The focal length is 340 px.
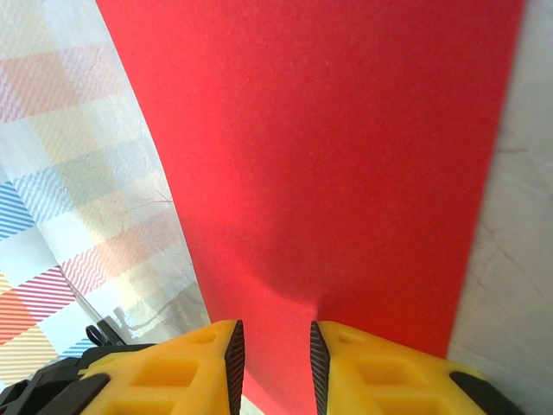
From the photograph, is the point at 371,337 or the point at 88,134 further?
the point at 88,134

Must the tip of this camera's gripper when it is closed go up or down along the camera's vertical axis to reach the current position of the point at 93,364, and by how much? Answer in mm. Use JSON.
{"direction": "down", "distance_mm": 42}

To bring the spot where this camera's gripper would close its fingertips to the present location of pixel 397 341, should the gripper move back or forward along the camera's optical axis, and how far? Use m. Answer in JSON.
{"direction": "back", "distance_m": 0.019}

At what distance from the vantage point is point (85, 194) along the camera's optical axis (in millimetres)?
216

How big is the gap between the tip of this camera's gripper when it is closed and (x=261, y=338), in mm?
34

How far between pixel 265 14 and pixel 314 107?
0.060 ft

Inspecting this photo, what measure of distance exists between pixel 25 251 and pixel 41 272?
0.164 ft

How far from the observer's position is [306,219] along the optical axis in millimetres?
77

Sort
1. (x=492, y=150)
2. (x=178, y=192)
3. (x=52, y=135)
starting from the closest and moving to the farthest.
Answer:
(x=492, y=150), (x=178, y=192), (x=52, y=135)

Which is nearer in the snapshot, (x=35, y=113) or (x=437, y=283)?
(x=437, y=283)

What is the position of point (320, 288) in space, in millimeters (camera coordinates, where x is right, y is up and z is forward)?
(12, -20, 85)

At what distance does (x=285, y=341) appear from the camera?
112 mm

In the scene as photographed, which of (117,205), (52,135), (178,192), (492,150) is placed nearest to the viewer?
(492,150)

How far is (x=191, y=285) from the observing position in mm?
153

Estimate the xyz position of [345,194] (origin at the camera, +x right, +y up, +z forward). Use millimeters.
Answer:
(14, 3, 66)

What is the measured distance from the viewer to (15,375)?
0.620m

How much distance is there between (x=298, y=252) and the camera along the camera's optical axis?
0.277 feet

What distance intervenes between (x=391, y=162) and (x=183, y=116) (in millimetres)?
60

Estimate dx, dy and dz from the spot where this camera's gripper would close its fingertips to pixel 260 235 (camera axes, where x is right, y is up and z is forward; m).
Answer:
(-0.005, 0.028, 0.000)

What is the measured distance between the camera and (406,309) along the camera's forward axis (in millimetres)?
68

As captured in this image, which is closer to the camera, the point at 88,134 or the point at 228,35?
the point at 228,35

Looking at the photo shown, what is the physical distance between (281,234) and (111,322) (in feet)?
1.440

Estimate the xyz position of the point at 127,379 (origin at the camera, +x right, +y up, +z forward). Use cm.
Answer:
(-2.7, -3.1, 6.2)

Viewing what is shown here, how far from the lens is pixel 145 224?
158 mm

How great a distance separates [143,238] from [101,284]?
213 mm

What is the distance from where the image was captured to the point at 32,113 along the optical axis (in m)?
0.215

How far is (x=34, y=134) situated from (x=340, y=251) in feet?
0.838
